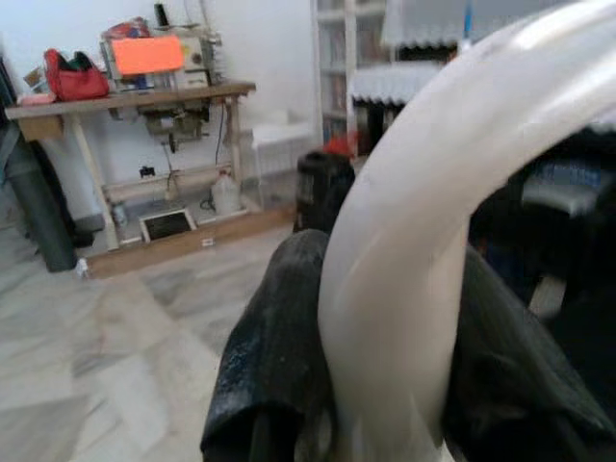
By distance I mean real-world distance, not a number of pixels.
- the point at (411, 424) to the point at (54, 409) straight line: 1.271 metres
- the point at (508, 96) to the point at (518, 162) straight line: 0.012 metres
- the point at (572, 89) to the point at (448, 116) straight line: 0.019 metres
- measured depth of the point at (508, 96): 0.065 metres
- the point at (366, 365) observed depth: 0.059 metres
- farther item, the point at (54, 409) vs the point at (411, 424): the point at (54, 409)
